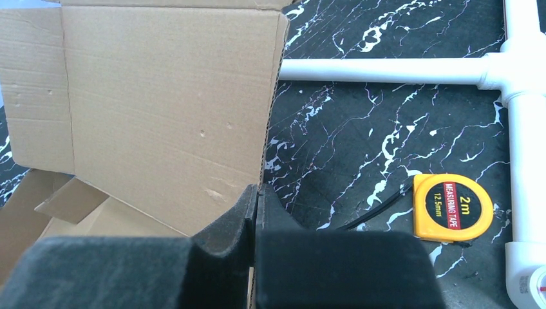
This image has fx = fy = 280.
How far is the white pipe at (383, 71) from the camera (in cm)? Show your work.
Actual size ≈ 2.4 cm
Opposite edges: (383, 58), (383, 82)
Size in the image = 82 - 58 = 24 px
Distance = focal length · actual size / size in the image = 280 · 2.4 / 24 = 28.0 cm
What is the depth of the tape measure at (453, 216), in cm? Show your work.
Actual size ≈ 5.5 cm
Opposite edges: (453, 174), (453, 241)
Size in the image = 241 - 174 = 67 px
Distance = focal length · actual size / size in the image = 280 · 5.5 / 67 = 23.0 cm
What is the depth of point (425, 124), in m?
0.283
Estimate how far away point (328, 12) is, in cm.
39.3
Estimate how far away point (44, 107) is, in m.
0.277
